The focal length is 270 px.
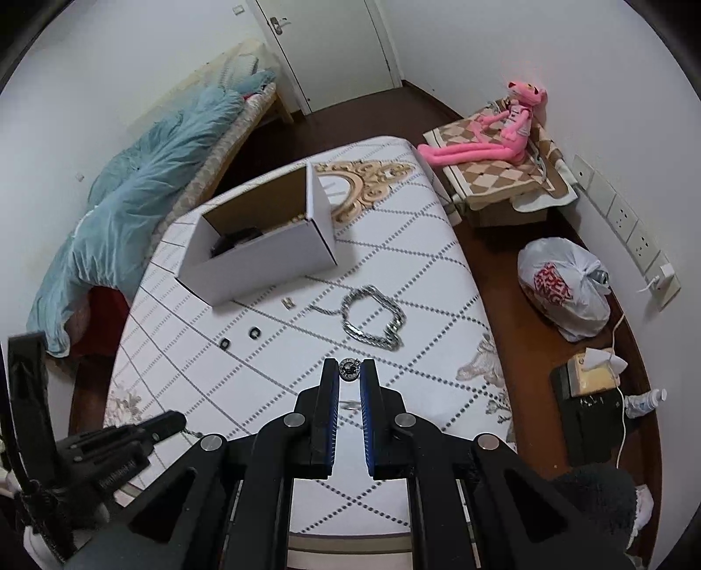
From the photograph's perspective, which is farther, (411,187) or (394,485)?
(411,187)

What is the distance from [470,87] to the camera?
83.9 cm

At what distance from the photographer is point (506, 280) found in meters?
0.668

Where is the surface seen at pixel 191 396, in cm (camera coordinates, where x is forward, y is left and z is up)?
(25.5, 17.9, -11.2)

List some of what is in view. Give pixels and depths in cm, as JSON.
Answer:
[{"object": "round pendant", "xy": [349, 368], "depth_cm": 12.7}]

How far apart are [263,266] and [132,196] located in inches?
20.75

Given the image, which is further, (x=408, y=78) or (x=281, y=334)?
(x=408, y=78)

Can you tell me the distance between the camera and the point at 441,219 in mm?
277

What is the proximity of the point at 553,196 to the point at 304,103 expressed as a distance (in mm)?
2212

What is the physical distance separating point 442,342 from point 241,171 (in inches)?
77.07

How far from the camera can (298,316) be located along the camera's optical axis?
0.268 m

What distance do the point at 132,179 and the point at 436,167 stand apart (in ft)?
2.887

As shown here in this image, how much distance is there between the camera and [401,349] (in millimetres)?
217

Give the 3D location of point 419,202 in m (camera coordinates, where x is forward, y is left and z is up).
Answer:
(0.301, -0.084, 0.114)

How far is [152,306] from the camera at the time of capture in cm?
37.9

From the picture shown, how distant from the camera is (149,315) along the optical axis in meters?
0.370

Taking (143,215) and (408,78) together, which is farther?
(408,78)

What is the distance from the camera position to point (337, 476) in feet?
0.575
